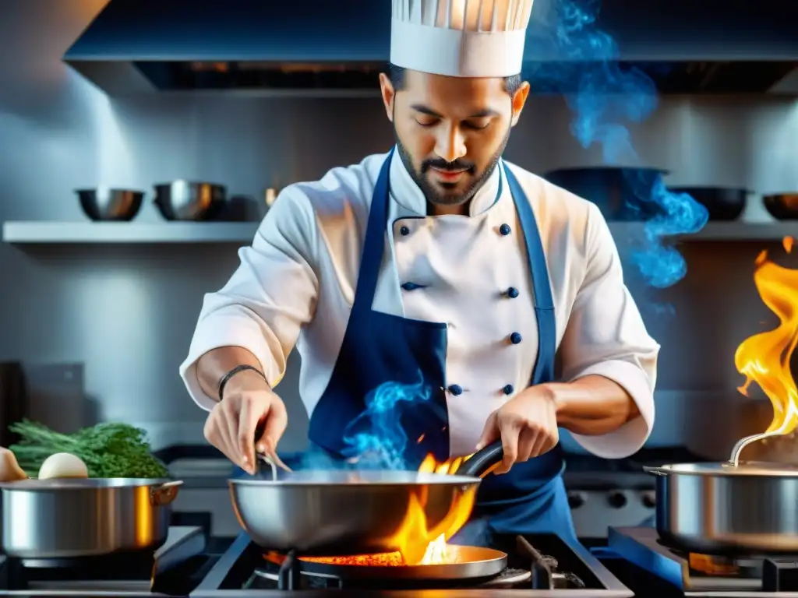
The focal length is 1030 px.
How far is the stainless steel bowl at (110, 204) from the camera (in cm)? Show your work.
Edge pixels: (75, 192), (144, 192)
True size ≈ 20.4 cm
Apparent size = 144 − 75 = 69 px
Depth = focal length × true size ÷ apparent size = 1030 × 20.4 ÷ 69 = 304.5 cm
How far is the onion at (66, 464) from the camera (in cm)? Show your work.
Edge pixels: (38, 472), (88, 470)
True size ≈ 7.8 cm
Apparent size = √((88 − 38)² + (472 − 470)²) = 50 px
Depth = focal length × true size ÷ apparent size = 1030 × 7.8 ÷ 50 = 160.7 cm
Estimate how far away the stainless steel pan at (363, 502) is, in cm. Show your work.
Edge pixels: (229, 494), (497, 464)
True size ≈ 31.8 cm
Apparent size = √((497 − 229)² + (494 − 464)²) = 270 px
Depth = focal length × true size ÷ apparent size = 1030 × 31.8 ÷ 270 = 121.3 cm
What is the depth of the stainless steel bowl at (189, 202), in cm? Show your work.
Edge pixels: (153, 199), (226, 199)
True size ≈ 21.0 cm
Apparent size = 226 − 153 = 73 px
Depth = focal length × true size ÷ apparent size = 1030 × 21.0 ÷ 73 = 296.3 cm
